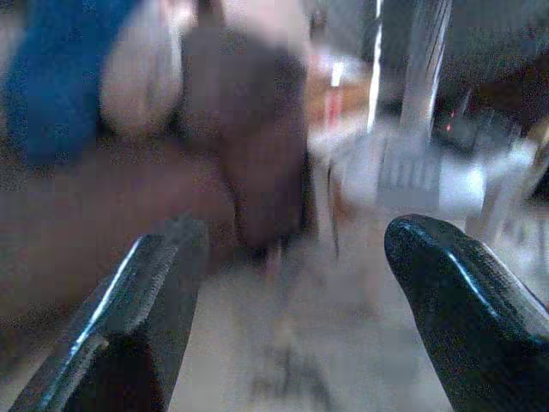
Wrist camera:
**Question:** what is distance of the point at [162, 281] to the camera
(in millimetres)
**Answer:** about 65 mm

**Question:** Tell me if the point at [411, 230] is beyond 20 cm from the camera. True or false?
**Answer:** false

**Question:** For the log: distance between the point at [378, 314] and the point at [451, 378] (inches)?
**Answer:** about 32.7 in

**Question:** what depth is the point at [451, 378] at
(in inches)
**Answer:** about 2.8 in

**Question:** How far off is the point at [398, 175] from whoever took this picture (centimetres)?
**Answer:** about 61.6 cm

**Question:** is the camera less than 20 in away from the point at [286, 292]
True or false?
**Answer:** false

